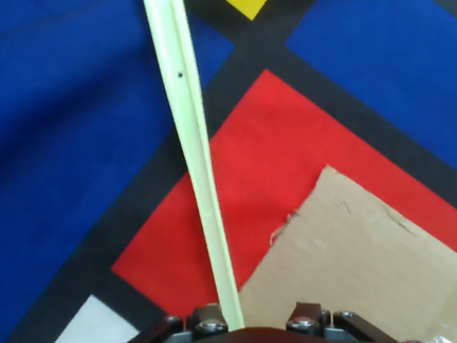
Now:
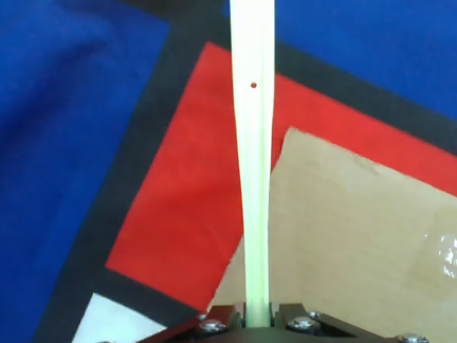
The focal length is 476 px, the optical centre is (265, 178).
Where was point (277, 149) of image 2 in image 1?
[311, 185]
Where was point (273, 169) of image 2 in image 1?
[303, 203]
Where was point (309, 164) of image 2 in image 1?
[339, 206]
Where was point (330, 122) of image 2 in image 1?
[367, 169]
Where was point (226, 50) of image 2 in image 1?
[282, 80]
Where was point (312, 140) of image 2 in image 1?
[347, 183]
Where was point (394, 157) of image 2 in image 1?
[423, 216]
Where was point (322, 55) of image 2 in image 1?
[371, 104]
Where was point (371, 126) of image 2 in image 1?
[406, 182]
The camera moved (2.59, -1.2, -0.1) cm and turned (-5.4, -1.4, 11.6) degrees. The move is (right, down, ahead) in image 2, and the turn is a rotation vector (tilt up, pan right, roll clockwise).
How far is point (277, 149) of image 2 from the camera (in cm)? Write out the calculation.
In image 1: (311, 185)
Lens distortion: small
With the camera's turn undone = (311, 185) rotated by (5.4, 1.4, -11.6) degrees = (319, 130)
Parallax in x = 319 − 277 = 42 px
Pixels from centre = 319 − 265 = 54 px
Depth = (focal length × move right − pixels from centre × move ahead) / parallax = (476 × 2.59 − 54 × (-0.1)) / 42 = (1232.84 − (-5.4)) / 42 = 1238.24 / 42 = 29.5 cm
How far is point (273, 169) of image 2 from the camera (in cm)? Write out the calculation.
In image 1: (303, 203)
Lens distortion: small
With the camera's turn undone = (303, 203) rotated by (5.4, 1.4, -11.6) degrees = (314, 149)
Parallax in x = 314 − 273 = 41 px
Pixels from centre = 314 − 265 = 49 px
Depth = (focal length × move right − pixels from centre × move ahead) / parallax = (476 × 2.59 − 49 × (-0.1)) / 41 = (1232.84 − (-4.9)) / 41 = 1237.74 / 41 = 30.2 cm
